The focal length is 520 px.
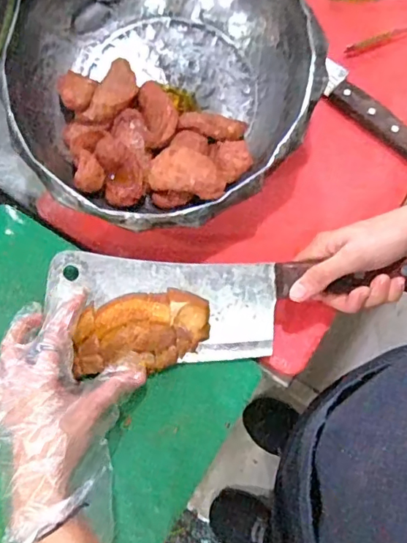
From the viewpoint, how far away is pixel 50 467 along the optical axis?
0.345 metres

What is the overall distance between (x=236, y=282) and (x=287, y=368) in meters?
0.093

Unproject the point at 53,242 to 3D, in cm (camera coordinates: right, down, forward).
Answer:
(-14.1, -2.7, 48.7)

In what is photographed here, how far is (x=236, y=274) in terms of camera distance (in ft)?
1.463

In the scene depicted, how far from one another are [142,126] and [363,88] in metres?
0.234

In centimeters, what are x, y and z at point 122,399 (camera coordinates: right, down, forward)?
(-6.4, 10.0, 40.9)

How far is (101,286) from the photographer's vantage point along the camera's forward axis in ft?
1.464

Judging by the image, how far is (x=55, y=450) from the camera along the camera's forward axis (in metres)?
0.350

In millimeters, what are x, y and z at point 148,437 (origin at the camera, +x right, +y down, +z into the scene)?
(-46, 140, 440)

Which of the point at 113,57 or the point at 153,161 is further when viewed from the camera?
the point at 113,57

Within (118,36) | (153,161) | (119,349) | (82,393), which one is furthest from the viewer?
(118,36)

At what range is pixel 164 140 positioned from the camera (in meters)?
0.494

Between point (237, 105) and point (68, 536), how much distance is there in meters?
0.411

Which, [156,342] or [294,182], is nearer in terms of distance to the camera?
[156,342]

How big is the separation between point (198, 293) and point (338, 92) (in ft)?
0.861

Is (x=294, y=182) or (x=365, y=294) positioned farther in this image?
(x=294, y=182)

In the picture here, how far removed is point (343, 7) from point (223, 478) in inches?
42.32

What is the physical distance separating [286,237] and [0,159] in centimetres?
31.4

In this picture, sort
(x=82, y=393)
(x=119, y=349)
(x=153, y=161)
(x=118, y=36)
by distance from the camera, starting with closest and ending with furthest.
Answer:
1. (x=82, y=393)
2. (x=119, y=349)
3. (x=153, y=161)
4. (x=118, y=36)

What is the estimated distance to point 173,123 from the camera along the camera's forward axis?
0.502 metres

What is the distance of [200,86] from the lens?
54.1cm

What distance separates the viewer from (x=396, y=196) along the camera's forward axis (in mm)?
520

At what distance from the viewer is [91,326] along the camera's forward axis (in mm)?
445
